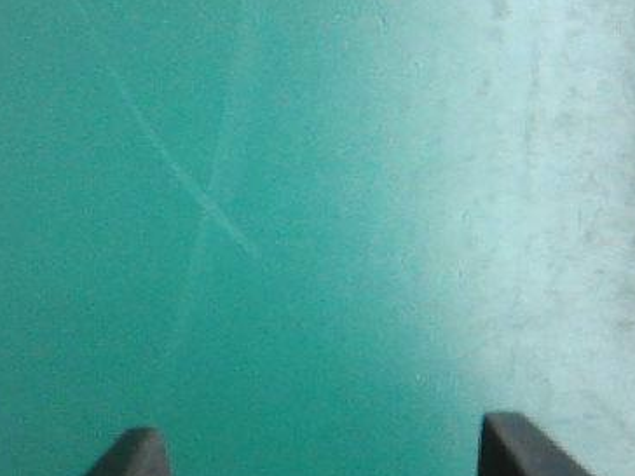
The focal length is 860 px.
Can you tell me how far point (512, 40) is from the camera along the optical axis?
0.758 feet

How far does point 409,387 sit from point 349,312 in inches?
0.97

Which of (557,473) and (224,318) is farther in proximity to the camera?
(224,318)

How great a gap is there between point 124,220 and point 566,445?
13.0 cm

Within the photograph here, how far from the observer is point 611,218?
222 millimetres

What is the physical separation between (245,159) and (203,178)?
1.3 centimetres

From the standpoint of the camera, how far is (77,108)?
24.2 centimetres

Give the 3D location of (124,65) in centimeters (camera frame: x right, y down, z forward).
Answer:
(-5.4, -4.8, 24.3)

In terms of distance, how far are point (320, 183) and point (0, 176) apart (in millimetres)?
90

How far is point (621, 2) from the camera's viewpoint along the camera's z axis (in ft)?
0.752

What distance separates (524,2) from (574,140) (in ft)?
0.130

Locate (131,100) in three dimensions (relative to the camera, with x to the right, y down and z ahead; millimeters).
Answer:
(-52, -38, 241)

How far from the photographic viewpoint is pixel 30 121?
0.799 feet

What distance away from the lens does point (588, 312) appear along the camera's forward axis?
0.220 metres

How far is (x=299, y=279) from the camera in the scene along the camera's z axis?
0.229 meters

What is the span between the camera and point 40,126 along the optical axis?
9.56 inches

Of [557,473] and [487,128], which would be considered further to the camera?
[487,128]

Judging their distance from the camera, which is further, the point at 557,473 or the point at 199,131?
the point at 199,131

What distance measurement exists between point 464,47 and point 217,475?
131mm

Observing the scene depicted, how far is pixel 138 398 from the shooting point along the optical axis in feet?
0.752

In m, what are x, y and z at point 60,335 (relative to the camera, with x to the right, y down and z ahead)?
(-0.070, 0.027, 0.234)
